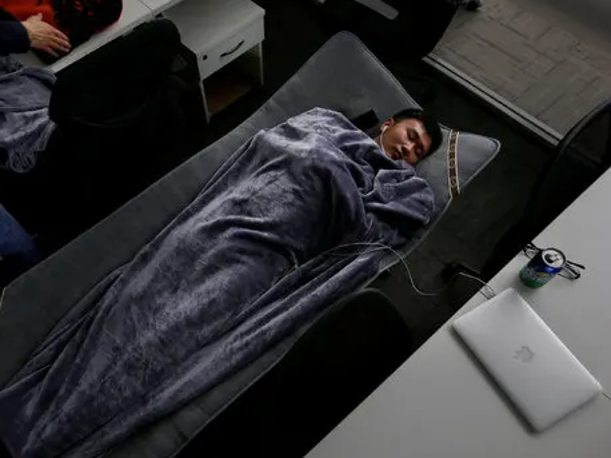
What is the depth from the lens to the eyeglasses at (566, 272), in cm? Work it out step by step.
Opposite edges: (526, 244), (581, 275)
Real size parallel to the image plane ≈ 15.8 cm
Apparent size = √((581 - 526)² + (275 - 244)²) = 63 px
Focal length ≈ 520 px
Distance = focal length · real size / apparent size = 520 · 15.8 / 63 = 130.4 cm
